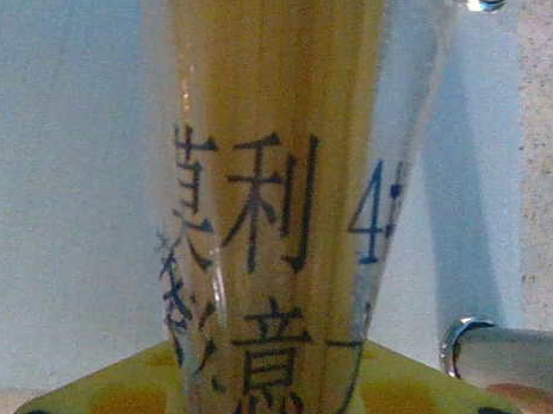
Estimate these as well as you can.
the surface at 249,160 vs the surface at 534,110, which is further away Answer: The surface at 534,110
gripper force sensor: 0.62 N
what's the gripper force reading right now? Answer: The gripper force sensor reads 0.62 N.
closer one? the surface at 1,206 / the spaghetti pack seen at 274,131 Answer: The spaghetti pack seen at 274,131
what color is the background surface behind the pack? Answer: pale blue-grey
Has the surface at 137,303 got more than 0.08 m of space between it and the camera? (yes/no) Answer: Yes
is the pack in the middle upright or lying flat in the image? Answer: looks upright
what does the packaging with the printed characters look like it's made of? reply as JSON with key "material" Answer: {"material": "clear plastic"}
